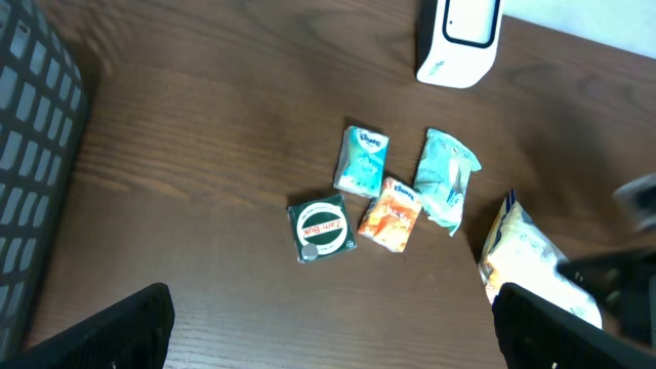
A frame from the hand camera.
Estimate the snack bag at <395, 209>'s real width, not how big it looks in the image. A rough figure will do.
54 mm.

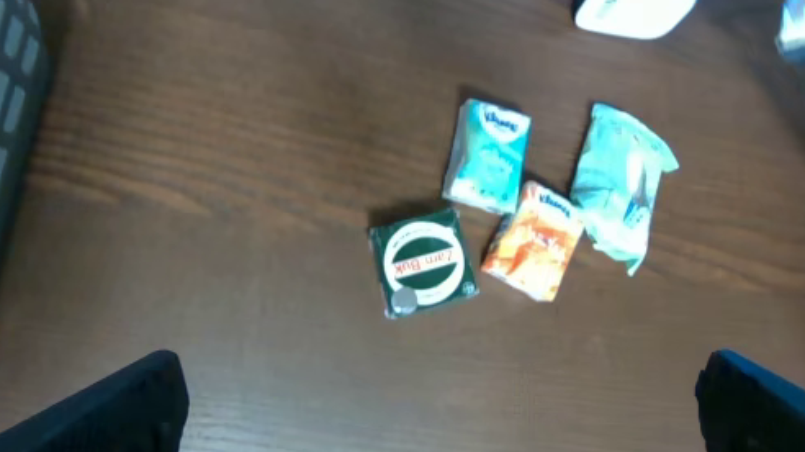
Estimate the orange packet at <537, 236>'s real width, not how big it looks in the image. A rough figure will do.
54 mm.

